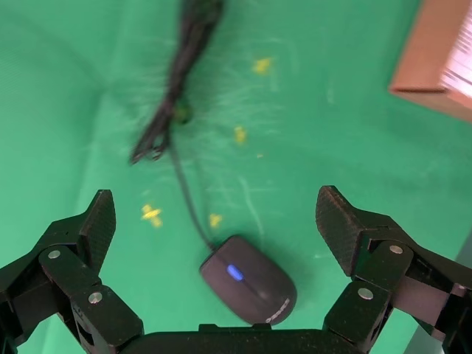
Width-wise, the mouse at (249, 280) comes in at 2 in.
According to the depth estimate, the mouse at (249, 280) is 12 in from the camera.
